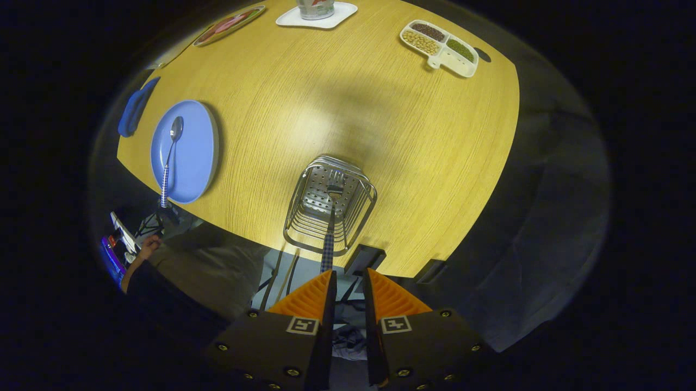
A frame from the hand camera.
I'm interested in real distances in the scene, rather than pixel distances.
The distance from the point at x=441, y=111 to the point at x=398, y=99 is 8 cm.
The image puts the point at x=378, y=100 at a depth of 22 cm.
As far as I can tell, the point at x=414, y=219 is 31 cm from the camera.
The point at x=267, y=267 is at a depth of 117 cm.
